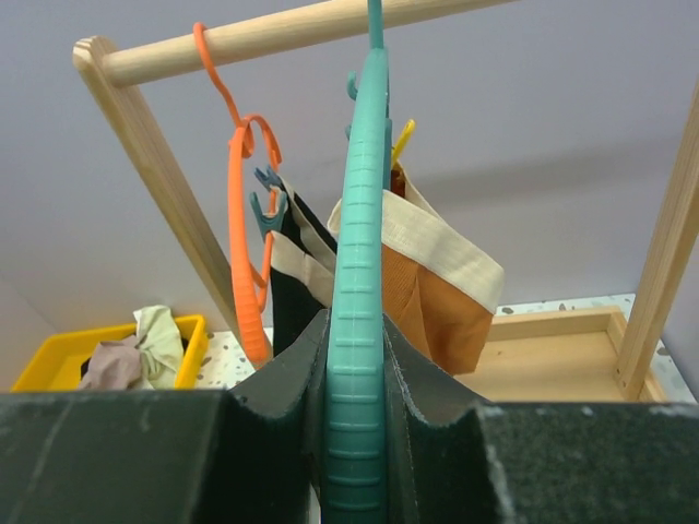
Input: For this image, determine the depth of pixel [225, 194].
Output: 686 mm
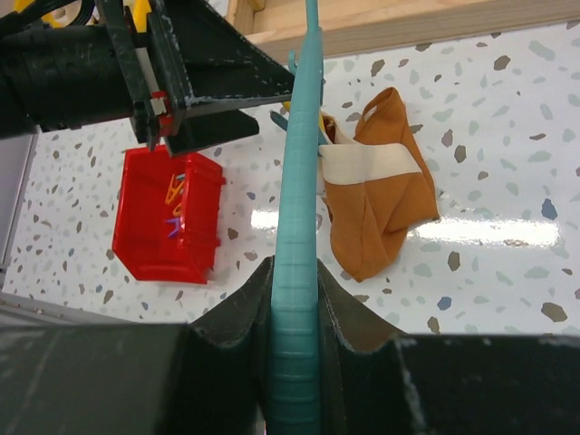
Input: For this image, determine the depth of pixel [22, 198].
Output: 708 mm
